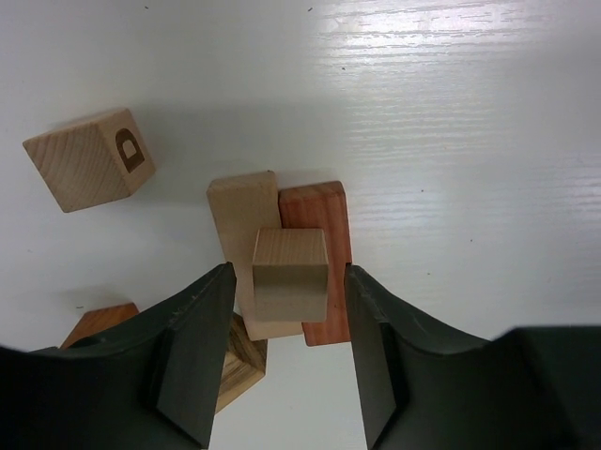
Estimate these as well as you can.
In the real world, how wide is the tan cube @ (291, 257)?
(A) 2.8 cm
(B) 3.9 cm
(A)
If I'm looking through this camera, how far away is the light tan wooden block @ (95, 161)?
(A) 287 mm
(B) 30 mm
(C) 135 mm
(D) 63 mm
(C)
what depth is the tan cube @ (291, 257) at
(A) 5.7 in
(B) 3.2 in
(A)
